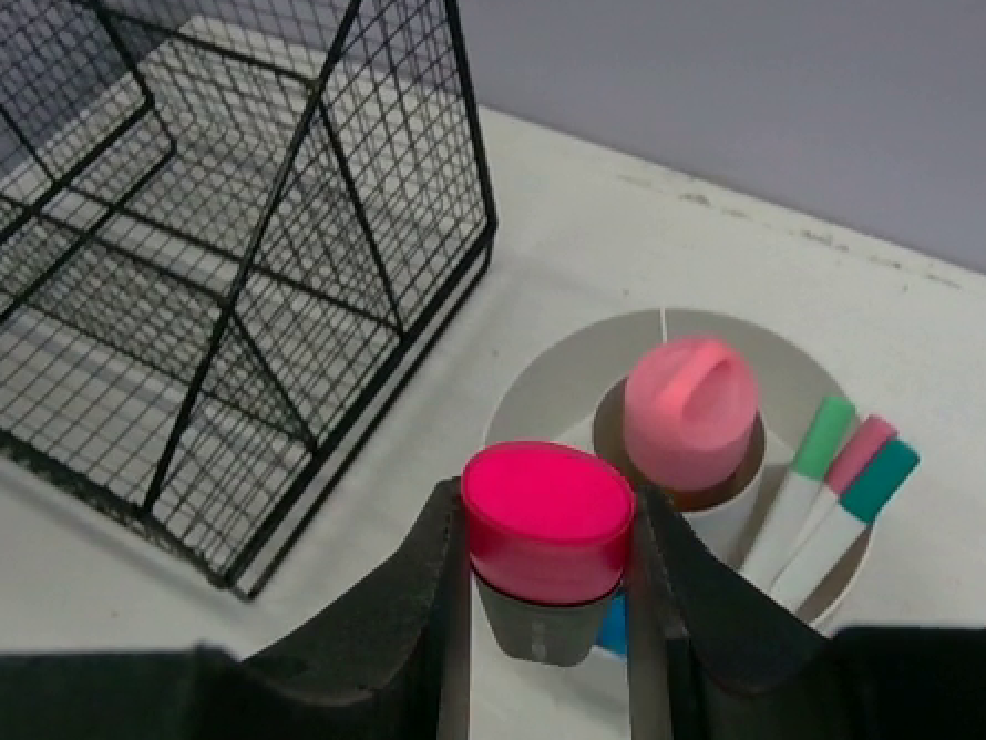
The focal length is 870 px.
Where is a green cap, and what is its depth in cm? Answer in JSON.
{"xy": [832, 419], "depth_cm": 30.4}
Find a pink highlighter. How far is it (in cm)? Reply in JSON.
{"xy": [546, 504], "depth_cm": 12.2}
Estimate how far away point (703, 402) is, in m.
0.262
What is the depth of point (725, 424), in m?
0.264
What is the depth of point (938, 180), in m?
0.445
